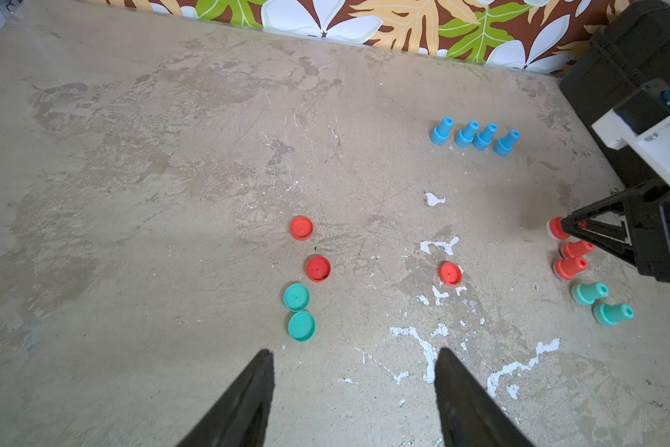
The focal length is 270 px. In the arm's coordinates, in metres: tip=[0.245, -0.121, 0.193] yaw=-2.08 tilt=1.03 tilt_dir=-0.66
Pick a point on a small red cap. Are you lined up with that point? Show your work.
Small red cap: at (452, 275)
Going straight down, the gripper lands at: (310, 378)
Offset right in the image ≈ 0.163 m
Offset up in the image ≈ 0.101 m
Image right, in the arm's axes = (cos(yaw), sin(yaw)) = (cos(-2.08), sin(-2.08)) = (-0.487, -0.873)
Image up, in the arm's axes = (-sin(yaw), cos(yaw)) = (0.873, -0.487)
Move = offset right × image right + offset up × image up = 0.163 × (-0.487, -0.873) + 0.101 × (0.873, -0.487) = (0.009, -0.191) m
New position = tip + move = (0.245, -0.121) + (0.009, -0.191) = (0.254, -0.312) m
Length of the move = √(0.009² + (-0.191)²) = 0.191 m
Lined up (within 0.02 m)? 0.191 ≥ 0.02, so no
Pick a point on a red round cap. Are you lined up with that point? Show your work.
Red round cap: at (317, 269)
Going straight down, the gripper lands at: (310, 378)
Offset right in the image ≈ -0.002 m
Offset up in the image ≈ 0.096 m
Image right, in the arm's axes = (cos(yaw), sin(yaw)) = (cos(-2.08), sin(-2.08)) = (-0.487, -0.873)
Image up, in the arm's axes = (-sin(yaw), cos(yaw)) = (0.873, -0.487)
Move = offset right × image right + offset up × image up = -0.002 × (-0.487, -0.873) + 0.096 × (0.873, -0.487) = (0.085, -0.045) m
New position = tip + move = (0.245, -0.121) + (0.085, -0.045) = (0.330, -0.166) m
Length of the move = √(0.085² + (-0.045)²) = 0.096 m
Lined up (within 0.02 m)? 0.096 ≥ 0.02, so no
